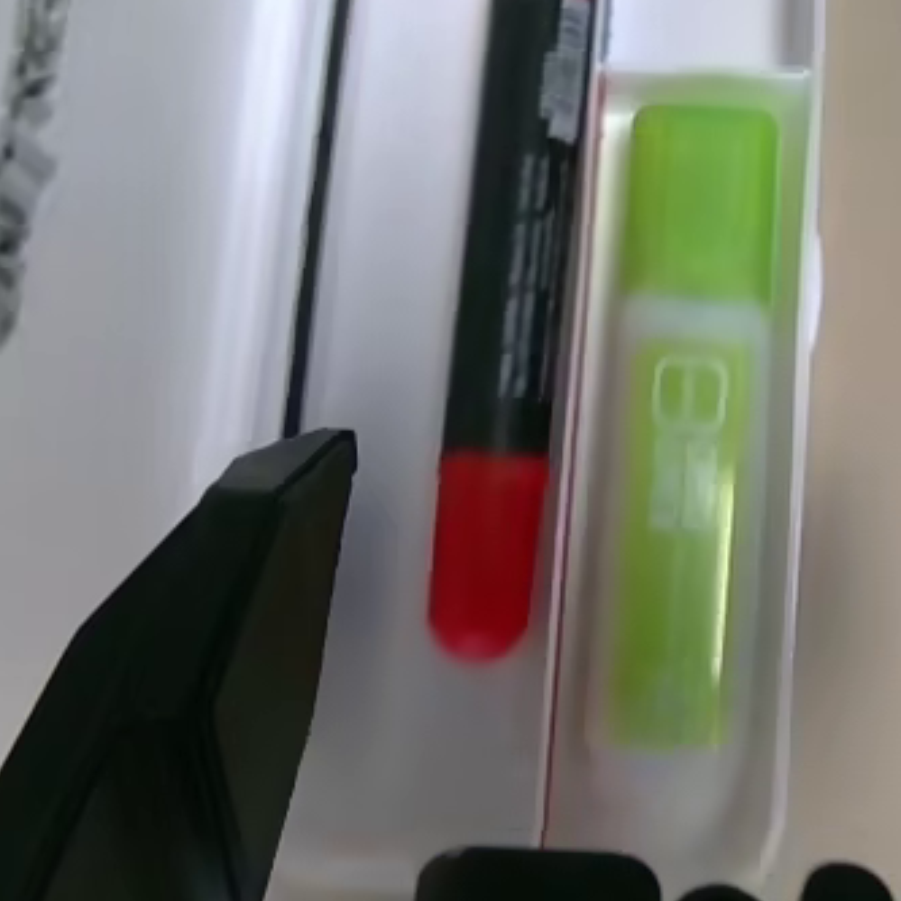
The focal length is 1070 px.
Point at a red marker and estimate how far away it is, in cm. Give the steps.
Pixel: (493, 480)
Endpoints: (460, 288), (565, 299)
Size in the image = √((565 - 460)² + (299 - 288)²) = 106 px
Physical size ≈ 1.7 cm
Distance from the camera = focal length × physical size / size in the image = 1070 × 1.7 / 106 = 17.2 cm
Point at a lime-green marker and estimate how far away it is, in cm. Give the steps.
Pixel: (680, 550)
Endpoints: (662, 826), (710, 105)
Size in the image = √((710 - 662)² + (826 - 105)²) = 723 px
Physical size ≈ 11.8 cm
Distance from the camera = focal length × physical size / size in the image = 1070 × 11.8 / 723 = 17.5 cm
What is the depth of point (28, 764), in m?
0.073
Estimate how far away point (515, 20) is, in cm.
17.9
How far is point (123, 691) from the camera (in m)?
0.078
